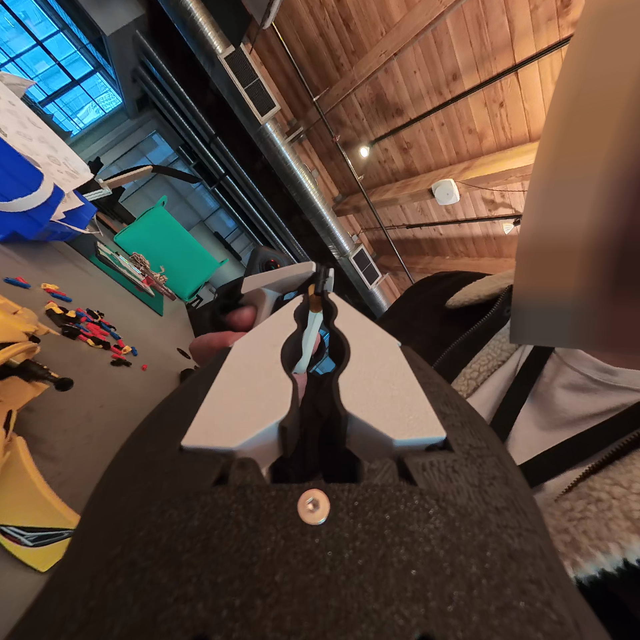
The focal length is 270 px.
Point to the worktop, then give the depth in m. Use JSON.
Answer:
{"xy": [113, 399], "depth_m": 0.258}

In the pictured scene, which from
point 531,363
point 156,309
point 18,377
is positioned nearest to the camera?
point 18,377

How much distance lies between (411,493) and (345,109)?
13.271ft

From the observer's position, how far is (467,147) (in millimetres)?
2592

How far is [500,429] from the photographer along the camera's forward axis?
0.24 metres

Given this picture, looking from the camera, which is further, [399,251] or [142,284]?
[399,251]

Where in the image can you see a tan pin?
(314, 304)

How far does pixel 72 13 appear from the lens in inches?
151.73

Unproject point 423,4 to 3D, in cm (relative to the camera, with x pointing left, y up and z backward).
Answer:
(-67.8, 205.7, -175.3)

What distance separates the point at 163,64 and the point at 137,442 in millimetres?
6276

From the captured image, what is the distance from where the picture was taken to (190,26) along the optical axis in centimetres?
272.3

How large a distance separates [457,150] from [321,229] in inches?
77.39

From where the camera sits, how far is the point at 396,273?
446.2 centimetres

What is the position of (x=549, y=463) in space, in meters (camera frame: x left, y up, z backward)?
(-0.181, -0.113, -0.211)

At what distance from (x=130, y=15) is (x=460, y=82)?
474.4 cm

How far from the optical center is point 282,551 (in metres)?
0.04

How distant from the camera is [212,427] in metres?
0.07

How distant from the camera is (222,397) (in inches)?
2.98

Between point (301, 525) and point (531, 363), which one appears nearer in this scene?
point (301, 525)
